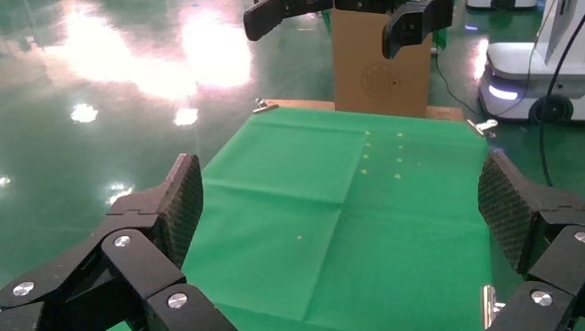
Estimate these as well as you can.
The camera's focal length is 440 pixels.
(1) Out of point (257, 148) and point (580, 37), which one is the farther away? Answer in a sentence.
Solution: Comparing point (580, 37) and point (257, 148), the more distant object is point (580, 37).
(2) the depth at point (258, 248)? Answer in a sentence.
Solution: The picture puts point (258, 248) at a depth of 772 millimetres.
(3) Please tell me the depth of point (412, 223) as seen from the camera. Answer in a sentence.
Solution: From the lens, point (412, 223) is about 794 millimetres away.
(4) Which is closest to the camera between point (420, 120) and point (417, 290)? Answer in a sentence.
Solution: Looking at point (420, 120) and point (417, 290), what sits nearer the lens is point (417, 290).
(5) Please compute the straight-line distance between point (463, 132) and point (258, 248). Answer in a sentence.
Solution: The vector from point (463, 132) to point (258, 248) has a length of 593 millimetres.
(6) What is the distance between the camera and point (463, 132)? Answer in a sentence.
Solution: By my estimate, point (463, 132) is 1040 millimetres from the camera.
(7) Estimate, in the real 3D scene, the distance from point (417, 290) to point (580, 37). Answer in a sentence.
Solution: As the crow flies, point (417, 290) to point (580, 37) is 2086 millimetres.
